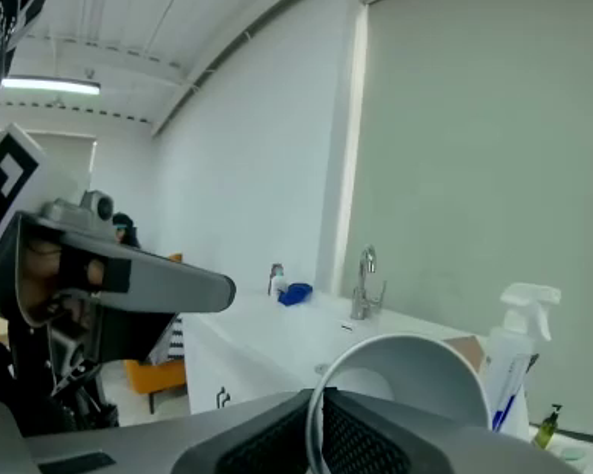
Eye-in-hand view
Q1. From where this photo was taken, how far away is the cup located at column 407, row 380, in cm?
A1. Depth: 10.6 centimeters.

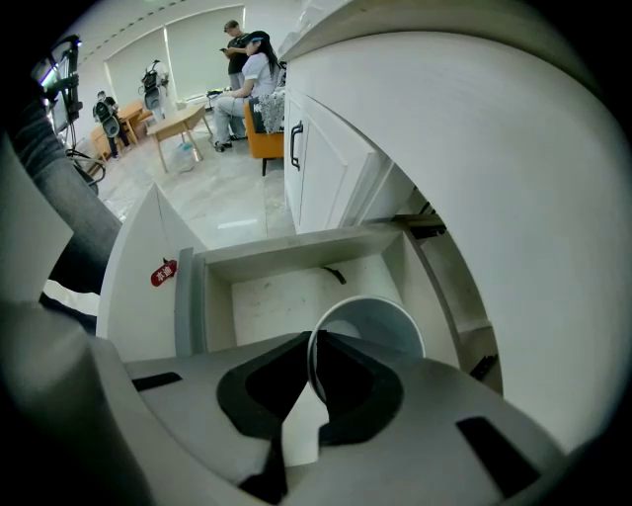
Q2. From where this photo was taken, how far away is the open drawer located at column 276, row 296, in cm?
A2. Depth: 16.7 centimeters.

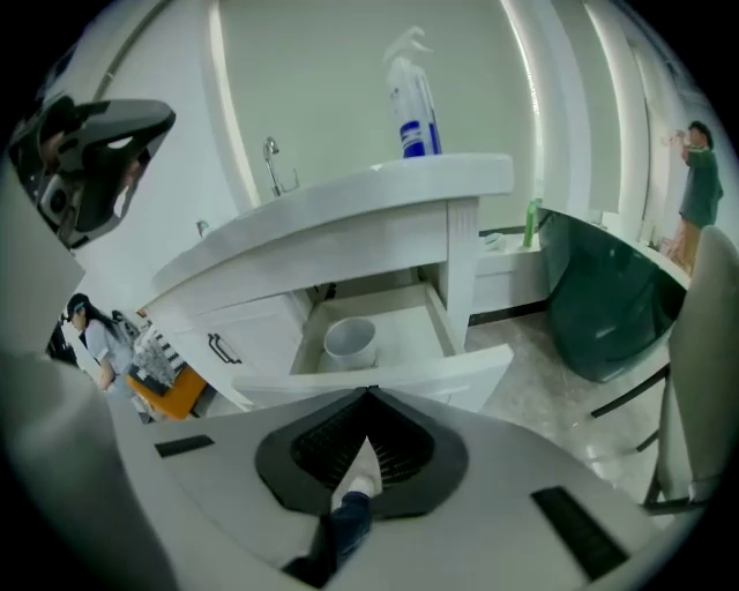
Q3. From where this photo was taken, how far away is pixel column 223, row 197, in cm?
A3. Depth: 55.7 centimeters.

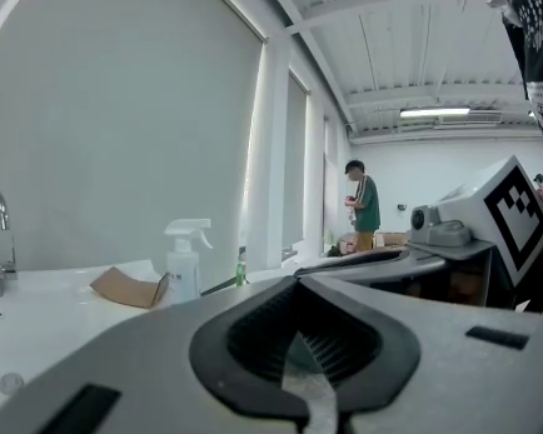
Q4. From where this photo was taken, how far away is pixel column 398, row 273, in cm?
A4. Depth: 10.0 centimeters.

